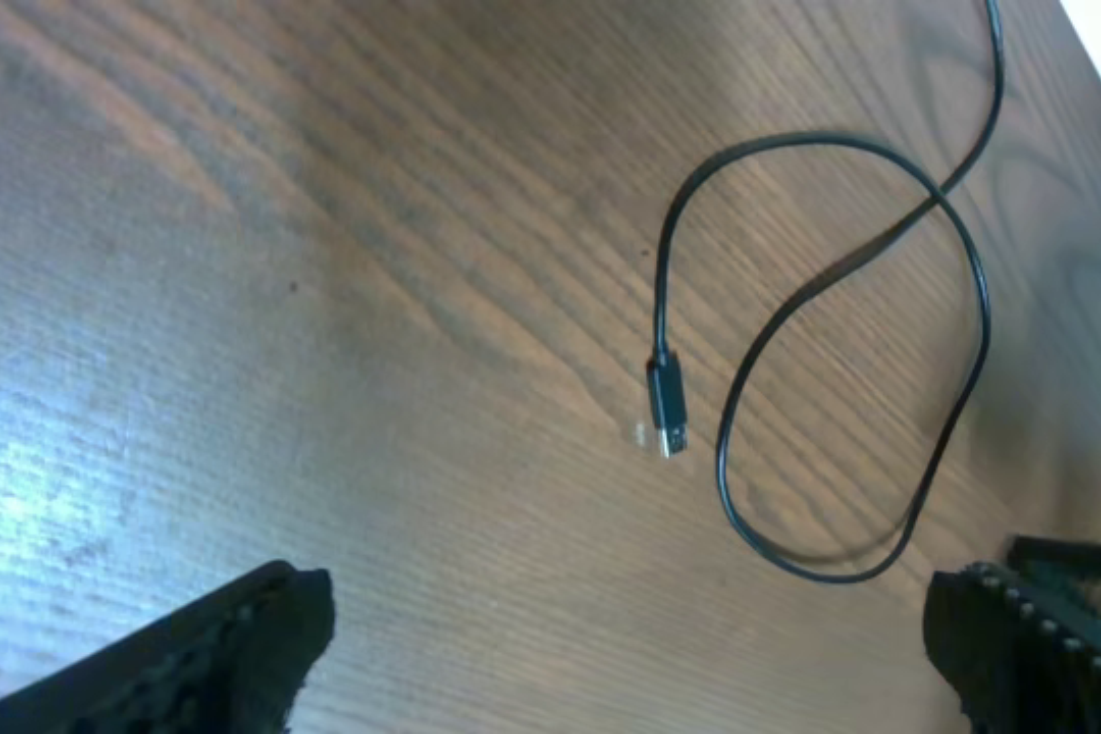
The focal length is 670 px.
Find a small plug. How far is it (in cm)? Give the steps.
Pixel: (661, 368)
Endpoints: (662, 358), (674, 453)
Apparent size = sqrt((674 - 662)^2 + (453 - 358)^2) = 96 px
Physical size ≈ 4.4 cm
Distance from the camera = focal length * physical size / apparent size = 670 * 4.4 / 96 = 30.7 cm
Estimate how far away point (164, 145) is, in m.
0.189
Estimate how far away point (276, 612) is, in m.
0.088
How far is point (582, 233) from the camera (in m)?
0.258
